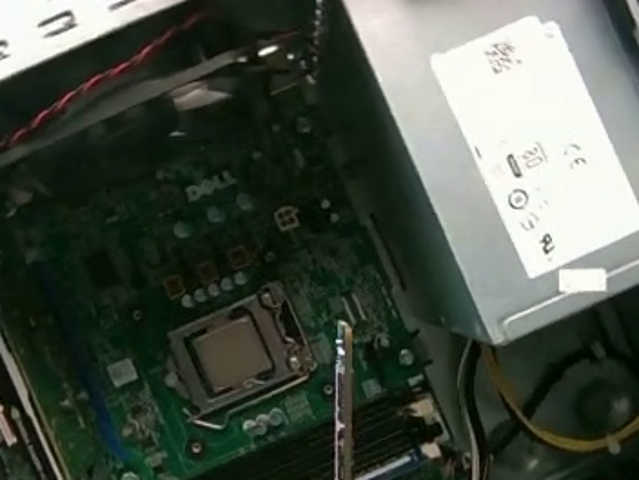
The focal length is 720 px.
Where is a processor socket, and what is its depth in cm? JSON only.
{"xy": [247, 351], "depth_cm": 36.9}
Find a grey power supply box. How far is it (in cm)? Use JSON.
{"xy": [532, 190], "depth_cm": 23.3}
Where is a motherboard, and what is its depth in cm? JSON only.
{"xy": [117, 311], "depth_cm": 37.4}
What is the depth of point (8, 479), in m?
0.371
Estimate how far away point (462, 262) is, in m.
0.233
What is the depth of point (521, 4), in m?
0.233
